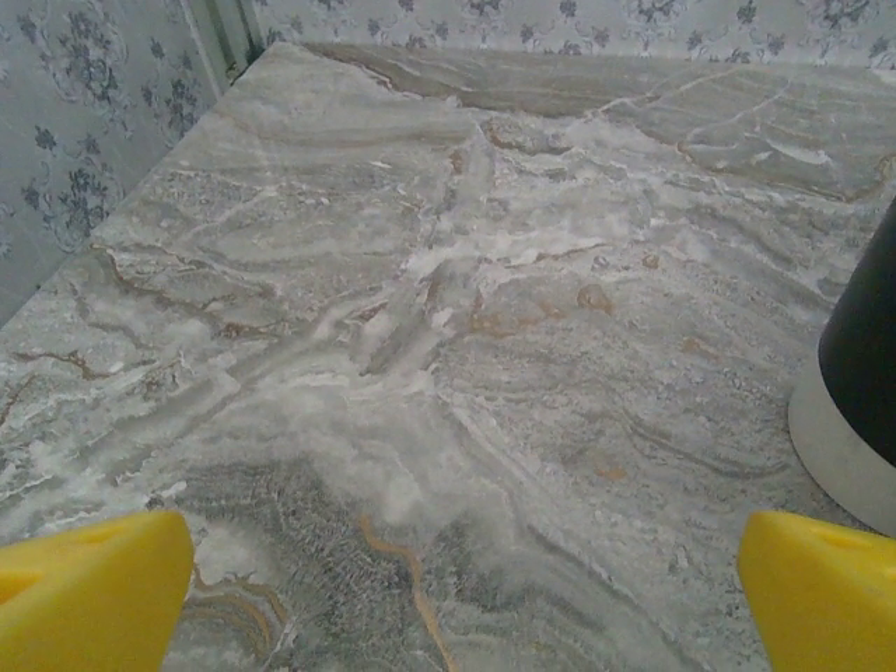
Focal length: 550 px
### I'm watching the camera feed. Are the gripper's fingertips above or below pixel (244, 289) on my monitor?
In the picture, the gripper's fingertips are below pixel (244, 289).

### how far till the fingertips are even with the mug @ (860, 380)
2.1 in ahead.

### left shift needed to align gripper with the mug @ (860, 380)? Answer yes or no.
no

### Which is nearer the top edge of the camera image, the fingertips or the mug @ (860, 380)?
The mug @ (860, 380) is nearer the top of the camera image than the fingertips.

